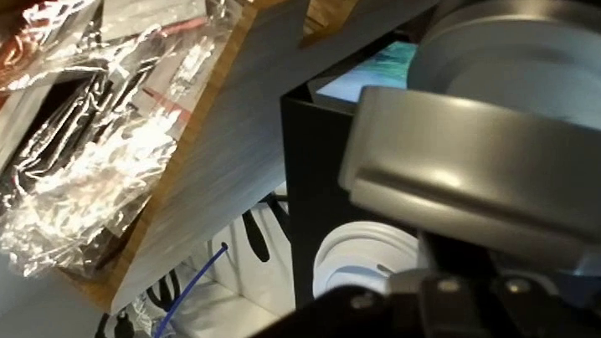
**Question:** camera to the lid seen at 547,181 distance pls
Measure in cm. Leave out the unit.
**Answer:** 12.7

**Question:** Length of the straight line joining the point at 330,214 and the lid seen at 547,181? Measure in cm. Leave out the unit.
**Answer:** 21.0

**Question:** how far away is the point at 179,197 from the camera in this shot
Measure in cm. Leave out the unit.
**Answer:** 35.3

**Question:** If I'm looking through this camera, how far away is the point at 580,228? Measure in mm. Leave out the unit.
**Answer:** 126

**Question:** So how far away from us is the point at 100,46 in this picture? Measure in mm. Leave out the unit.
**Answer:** 370

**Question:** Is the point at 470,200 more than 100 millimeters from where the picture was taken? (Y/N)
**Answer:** Y

